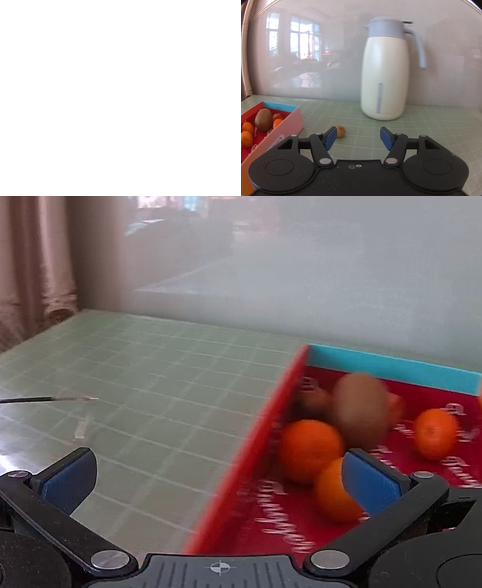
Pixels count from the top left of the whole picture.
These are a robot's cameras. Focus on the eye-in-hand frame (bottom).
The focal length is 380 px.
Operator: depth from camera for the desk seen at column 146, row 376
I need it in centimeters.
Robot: 37.6 cm
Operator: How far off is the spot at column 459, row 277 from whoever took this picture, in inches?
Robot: 16.1 in
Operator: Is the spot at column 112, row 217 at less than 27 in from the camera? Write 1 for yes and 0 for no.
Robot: 1
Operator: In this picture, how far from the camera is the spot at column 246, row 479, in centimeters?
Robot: 20.1 cm
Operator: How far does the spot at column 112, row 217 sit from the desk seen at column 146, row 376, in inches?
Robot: 13.2 in
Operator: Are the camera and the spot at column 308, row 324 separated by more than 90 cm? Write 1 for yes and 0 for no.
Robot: 0
